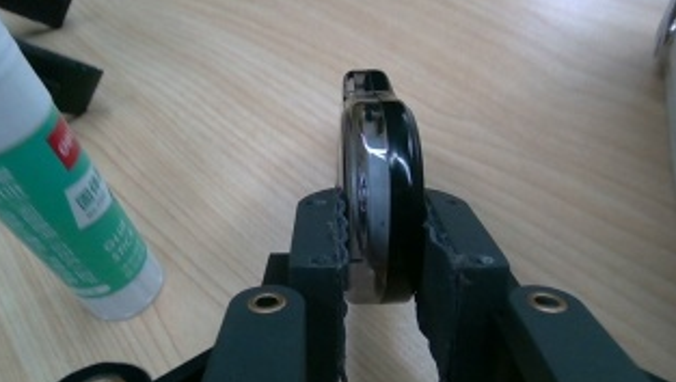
[request] how far away is the spot at column 156, row 128 from the camera in this shot
(Unit: cm)
[reply] about 20.9 cm
[request] Now determine: the spot at column 404, row 361 or the spot at column 273, row 203, which is farther from the camera?
[reply] the spot at column 273, row 203
[request] what is distance of the spot at column 249, row 87 to the camera
(Unit: cm)
[reply] about 22.3 cm
[request] Work out how far the spot at column 78, row 63 is from the camera's viewpoint. (Unit: cm)
[reply] about 20.5 cm
[request] Quick one: depth of the spot at column 206, row 301 in cm?
[reply] about 14.9 cm
[request] From this vantage point, how far off is the spot at column 506, row 251 in cm?
[reply] about 15.2 cm
[request] How far apart are the spot at column 156, row 128 and the spot at column 273, row 203 in real space, point to point in cm?
[reply] about 7.4 cm
[request] Distance from the spot at column 249, row 87 to the spot at column 404, row 361 in cm?
[reply] about 14.7 cm
